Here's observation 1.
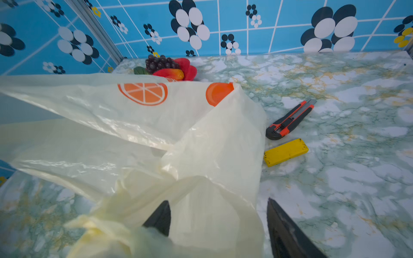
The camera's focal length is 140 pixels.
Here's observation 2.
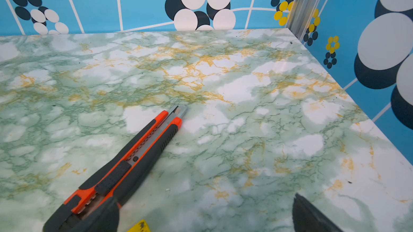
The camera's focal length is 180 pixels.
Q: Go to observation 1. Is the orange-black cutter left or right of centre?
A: right
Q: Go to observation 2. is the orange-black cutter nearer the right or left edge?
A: left
